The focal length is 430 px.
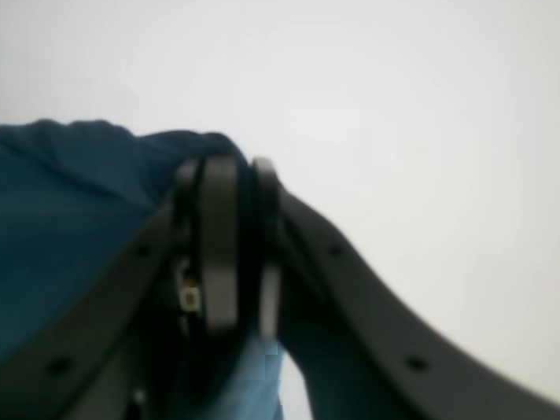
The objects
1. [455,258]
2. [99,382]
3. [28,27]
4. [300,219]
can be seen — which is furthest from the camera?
[455,258]

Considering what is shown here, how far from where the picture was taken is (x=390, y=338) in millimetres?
64

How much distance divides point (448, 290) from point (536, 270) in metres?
0.123

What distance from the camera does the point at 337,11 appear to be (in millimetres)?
487

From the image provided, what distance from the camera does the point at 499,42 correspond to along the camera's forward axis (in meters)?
0.518

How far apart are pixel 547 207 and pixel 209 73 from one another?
48.1cm

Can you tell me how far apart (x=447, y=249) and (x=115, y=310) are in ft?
2.041

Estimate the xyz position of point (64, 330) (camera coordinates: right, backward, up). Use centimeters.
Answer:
(-3.2, -6.1, -1.8)

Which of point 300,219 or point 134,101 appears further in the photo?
point 134,101

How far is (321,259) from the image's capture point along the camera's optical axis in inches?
3.19

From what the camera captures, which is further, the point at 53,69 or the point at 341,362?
the point at 53,69

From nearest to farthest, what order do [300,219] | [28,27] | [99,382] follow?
[99,382] → [300,219] → [28,27]

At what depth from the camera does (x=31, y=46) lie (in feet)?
1.526

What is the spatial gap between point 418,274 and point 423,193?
12.9cm

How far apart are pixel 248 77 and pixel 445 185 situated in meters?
0.294

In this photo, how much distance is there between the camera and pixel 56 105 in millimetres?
501

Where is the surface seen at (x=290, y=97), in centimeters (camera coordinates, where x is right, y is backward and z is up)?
(1.1, -52.2, 13.6)

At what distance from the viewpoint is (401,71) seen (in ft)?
1.711

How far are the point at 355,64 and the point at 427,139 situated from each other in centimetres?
13.7

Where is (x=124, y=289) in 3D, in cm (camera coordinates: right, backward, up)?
(-2.7, -7.1, -1.3)

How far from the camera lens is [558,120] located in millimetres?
564

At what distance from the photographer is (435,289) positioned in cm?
65.7
